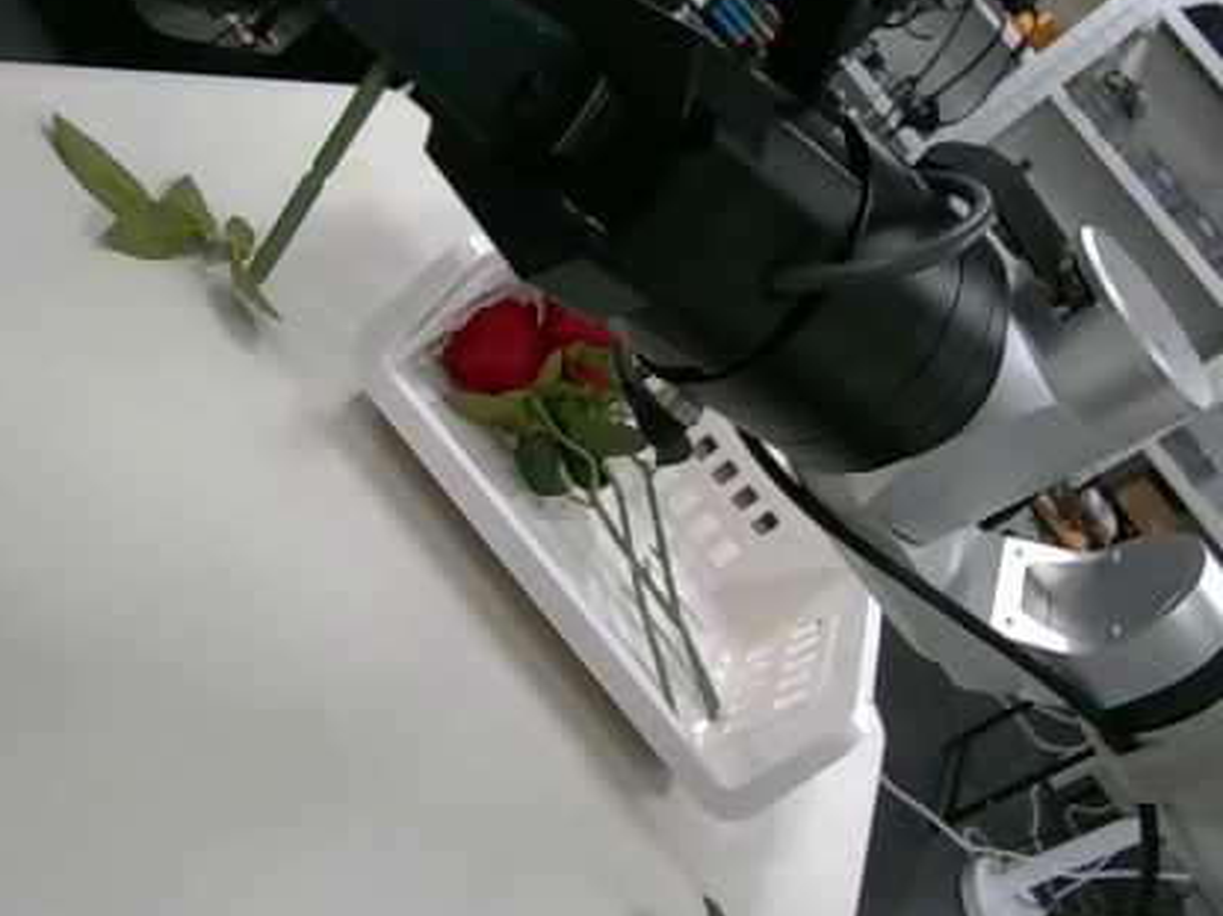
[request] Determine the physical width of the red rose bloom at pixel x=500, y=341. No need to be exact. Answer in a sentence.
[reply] The physical width of the red rose bloom at pixel x=500, y=341 comes out to 7 centimetres.
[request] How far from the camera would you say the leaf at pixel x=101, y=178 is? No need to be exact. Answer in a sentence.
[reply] From where the picture was taken, the leaf at pixel x=101, y=178 is about 64 centimetres away.
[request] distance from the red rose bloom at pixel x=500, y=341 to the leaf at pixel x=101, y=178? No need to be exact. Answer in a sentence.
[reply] The distance from the red rose bloom at pixel x=500, y=341 to the leaf at pixel x=101, y=178 is 27 centimetres.
